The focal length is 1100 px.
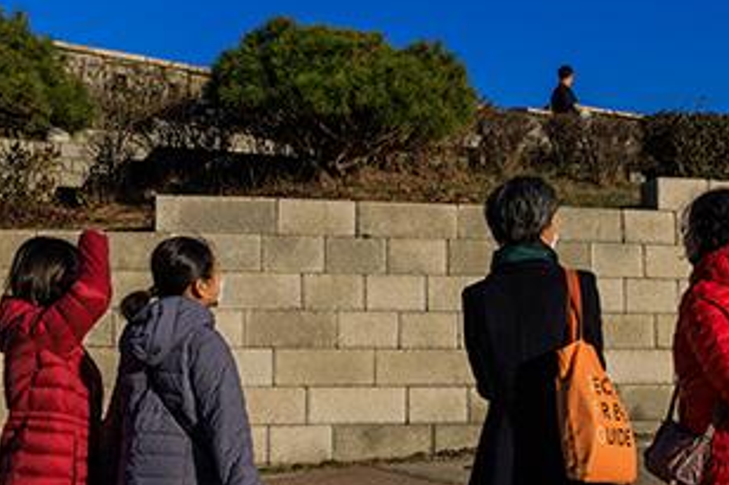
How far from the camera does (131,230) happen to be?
9.82m

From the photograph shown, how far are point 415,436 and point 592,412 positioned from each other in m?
6.29

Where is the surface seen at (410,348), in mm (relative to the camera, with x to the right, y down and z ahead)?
(405, 918, 9430)

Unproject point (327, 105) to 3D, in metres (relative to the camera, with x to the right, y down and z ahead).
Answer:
(-0.36, -1.40, 11.51)

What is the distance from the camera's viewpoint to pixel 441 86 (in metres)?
11.9

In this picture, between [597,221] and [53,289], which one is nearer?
[53,289]

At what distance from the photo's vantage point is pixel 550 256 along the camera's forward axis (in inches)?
133

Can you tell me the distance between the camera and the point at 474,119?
43.9ft

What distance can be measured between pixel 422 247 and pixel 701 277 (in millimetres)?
6137

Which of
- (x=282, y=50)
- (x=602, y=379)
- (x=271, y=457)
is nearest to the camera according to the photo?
(x=602, y=379)

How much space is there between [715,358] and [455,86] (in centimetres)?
899

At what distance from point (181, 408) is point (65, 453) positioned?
41 cm

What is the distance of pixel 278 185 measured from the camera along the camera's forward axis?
12522mm

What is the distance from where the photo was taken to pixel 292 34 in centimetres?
1230

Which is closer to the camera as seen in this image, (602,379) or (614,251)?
(602,379)

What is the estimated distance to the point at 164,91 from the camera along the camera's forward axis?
17235 millimetres

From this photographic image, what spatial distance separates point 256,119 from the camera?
12555 mm

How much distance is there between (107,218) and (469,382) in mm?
3765

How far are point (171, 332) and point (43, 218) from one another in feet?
23.5

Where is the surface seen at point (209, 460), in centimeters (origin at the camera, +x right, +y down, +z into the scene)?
(-47, 66, 337)

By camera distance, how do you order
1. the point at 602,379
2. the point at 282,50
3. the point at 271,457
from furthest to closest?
1. the point at 282,50
2. the point at 271,457
3. the point at 602,379

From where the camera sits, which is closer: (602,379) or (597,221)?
(602,379)

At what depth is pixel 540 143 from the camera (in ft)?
46.8
